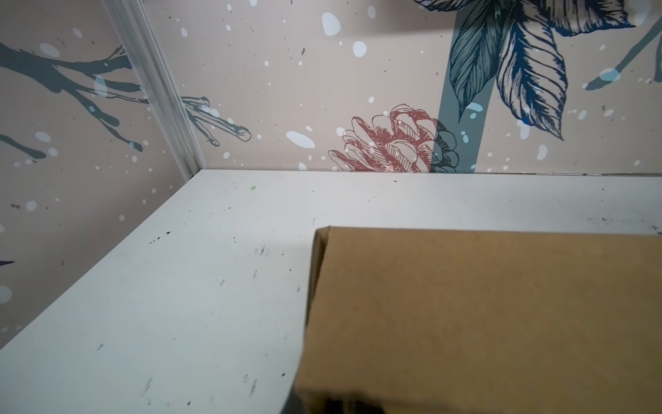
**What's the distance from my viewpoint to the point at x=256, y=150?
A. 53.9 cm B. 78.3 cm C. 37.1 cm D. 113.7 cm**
A. 53.9 cm

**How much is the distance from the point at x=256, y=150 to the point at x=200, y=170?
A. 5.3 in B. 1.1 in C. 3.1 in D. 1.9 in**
A. 5.3 in

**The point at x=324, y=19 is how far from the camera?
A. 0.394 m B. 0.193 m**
A. 0.394 m

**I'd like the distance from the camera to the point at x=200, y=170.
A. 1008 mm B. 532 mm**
B. 532 mm

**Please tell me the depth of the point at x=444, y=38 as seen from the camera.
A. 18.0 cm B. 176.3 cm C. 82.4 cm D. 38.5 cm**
D. 38.5 cm

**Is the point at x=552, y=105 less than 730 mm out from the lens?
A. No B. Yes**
B. Yes

